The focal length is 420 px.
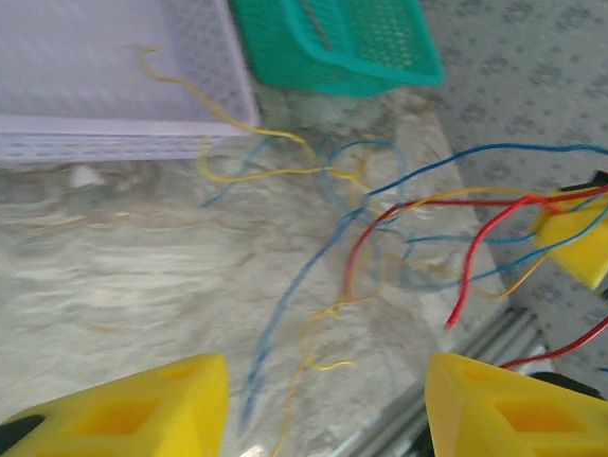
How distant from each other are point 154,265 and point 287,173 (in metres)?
0.18

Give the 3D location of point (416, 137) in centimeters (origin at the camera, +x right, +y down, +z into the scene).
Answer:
(17.9, -14.5, 65.0)

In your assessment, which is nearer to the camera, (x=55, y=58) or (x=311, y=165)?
(x=55, y=58)

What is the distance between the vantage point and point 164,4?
1.330ft

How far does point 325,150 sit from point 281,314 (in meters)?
0.21

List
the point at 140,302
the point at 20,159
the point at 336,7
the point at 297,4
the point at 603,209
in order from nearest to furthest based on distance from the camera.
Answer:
the point at 603,209, the point at 20,159, the point at 140,302, the point at 297,4, the point at 336,7

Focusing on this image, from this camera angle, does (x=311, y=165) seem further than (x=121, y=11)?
Yes

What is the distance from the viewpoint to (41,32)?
326mm

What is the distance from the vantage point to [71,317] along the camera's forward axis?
287 mm

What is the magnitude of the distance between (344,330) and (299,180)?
0.17m

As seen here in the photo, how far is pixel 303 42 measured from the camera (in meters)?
0.36

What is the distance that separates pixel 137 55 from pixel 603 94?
2.112ft

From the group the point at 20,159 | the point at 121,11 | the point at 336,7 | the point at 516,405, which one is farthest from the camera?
the point at 336,7

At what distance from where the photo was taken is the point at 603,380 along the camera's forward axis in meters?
0.67

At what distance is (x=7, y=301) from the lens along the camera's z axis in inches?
10.55

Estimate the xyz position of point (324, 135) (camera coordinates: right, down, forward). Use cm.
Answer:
(2.6, -11.5, 51.0)

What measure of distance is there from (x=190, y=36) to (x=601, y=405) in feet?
1.32

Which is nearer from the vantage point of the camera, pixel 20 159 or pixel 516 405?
pixel 516 405

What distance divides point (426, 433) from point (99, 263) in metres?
0.39

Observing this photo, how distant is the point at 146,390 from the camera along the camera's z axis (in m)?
0.07

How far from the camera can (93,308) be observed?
29.7 cm

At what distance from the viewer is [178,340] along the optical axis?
32.7 cm

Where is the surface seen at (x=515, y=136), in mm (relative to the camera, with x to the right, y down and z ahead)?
(367, -160, 700)
